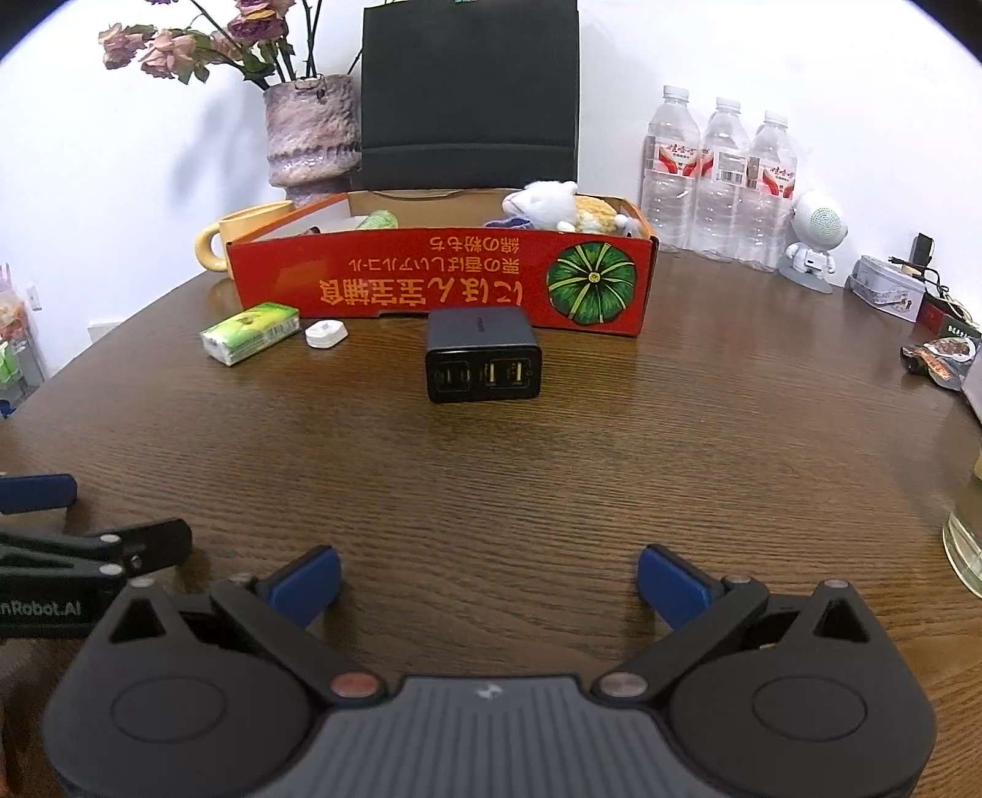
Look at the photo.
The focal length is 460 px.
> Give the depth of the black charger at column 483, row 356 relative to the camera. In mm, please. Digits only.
223
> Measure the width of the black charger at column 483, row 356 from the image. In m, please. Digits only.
0.058
